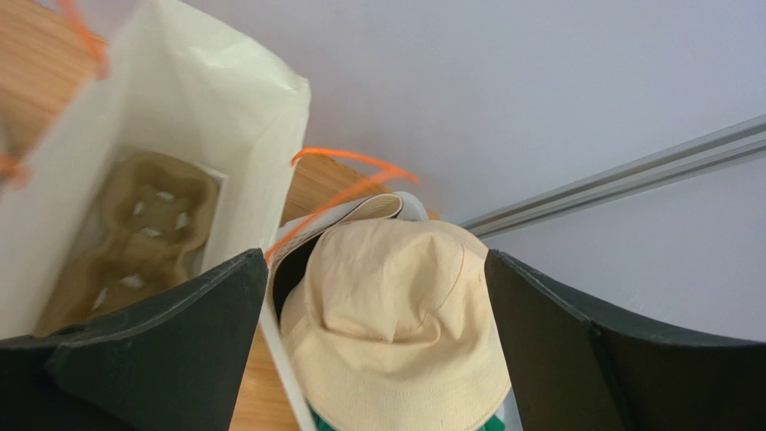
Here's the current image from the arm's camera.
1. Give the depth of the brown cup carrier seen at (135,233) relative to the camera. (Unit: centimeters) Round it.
It's about 39 centimetres away.
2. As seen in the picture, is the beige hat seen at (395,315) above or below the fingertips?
The beige hat seen at (395,315) appears below the fingertips in the picture.
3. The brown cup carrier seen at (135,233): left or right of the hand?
Left.
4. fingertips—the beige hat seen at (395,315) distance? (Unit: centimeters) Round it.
roughly 22 centimetres
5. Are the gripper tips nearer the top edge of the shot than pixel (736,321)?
Yes.
